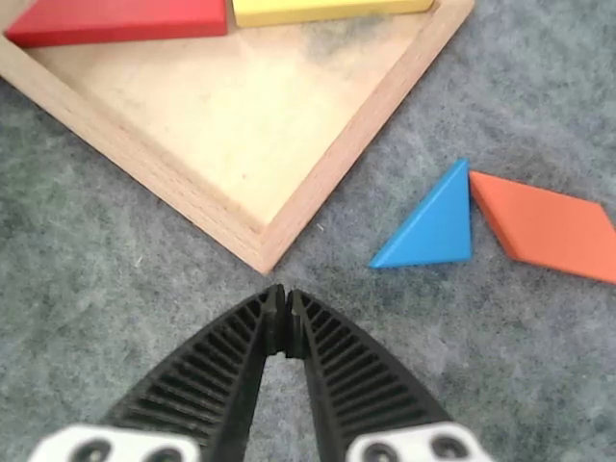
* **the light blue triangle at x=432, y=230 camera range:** 14.8 centimetres
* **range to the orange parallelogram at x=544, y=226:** 15.0 centimetres
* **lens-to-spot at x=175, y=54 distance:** 15.1 centimetres
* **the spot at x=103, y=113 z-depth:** 14.7 centimetres
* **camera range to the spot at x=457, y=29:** 16.3 centimetres
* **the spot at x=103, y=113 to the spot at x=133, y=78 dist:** 1.5 centimetres
